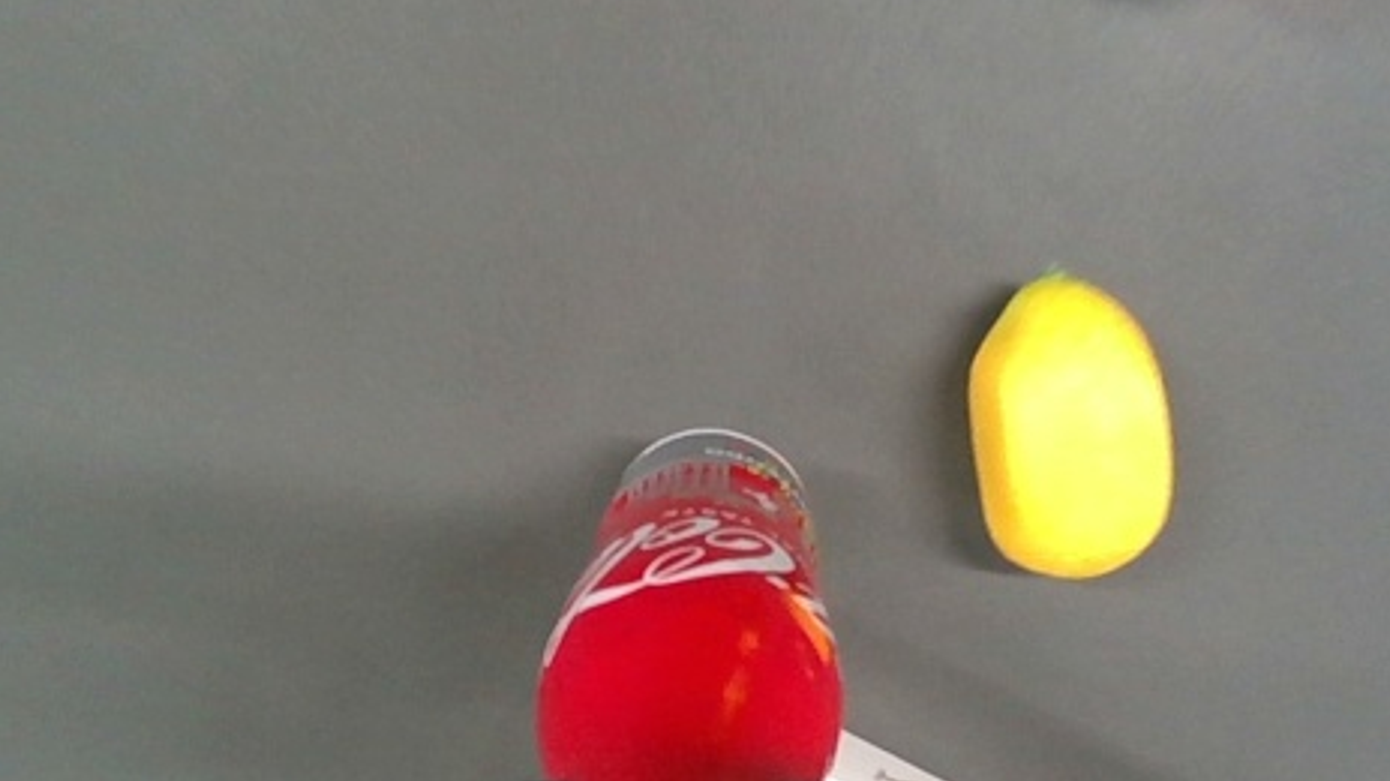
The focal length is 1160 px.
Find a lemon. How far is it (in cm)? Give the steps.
Pixel: (1067, 382)
Edge pixels: (1053, 272), (1087, 576)
Span in the image = √((1087 − 1053)² + (576 − 272)²) = 306 px
Actual span ≈ 8.3 cm
Distance = focal length × actual span / span in the image = 1160 × 8.3 / 306 = 31.5 cm
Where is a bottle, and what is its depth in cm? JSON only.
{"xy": [688, 689], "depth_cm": 16.1}
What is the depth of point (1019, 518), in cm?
31.2
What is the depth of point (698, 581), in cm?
18.2
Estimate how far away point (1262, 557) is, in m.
0.358
